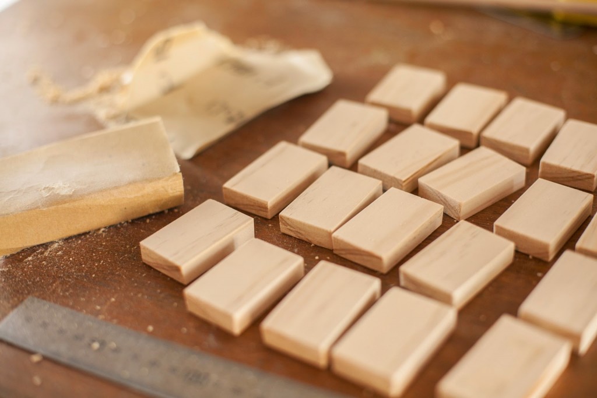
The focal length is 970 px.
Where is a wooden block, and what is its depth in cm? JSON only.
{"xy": [244, 284], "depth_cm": 39.9}
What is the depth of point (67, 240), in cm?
45.1
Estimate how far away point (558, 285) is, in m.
0.39
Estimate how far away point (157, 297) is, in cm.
41.5
